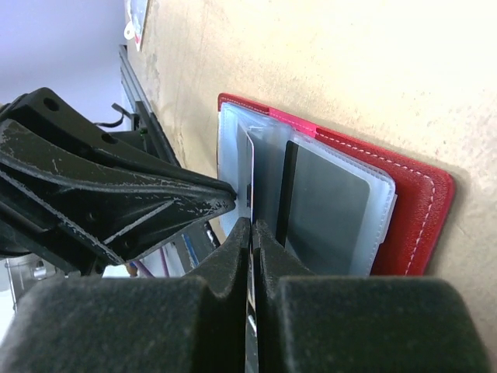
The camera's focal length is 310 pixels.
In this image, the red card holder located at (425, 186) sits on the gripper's right.
